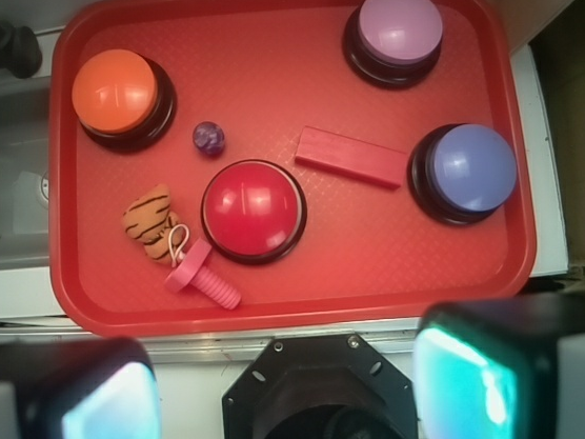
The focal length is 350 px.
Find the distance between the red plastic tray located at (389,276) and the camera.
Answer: 29.1cm
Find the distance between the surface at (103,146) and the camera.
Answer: 29.6cm
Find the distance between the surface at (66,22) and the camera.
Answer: 31.7cm
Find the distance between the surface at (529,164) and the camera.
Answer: 31.0cm
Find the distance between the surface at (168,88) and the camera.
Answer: 29.4cm
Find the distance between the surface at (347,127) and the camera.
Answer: 30.5cm
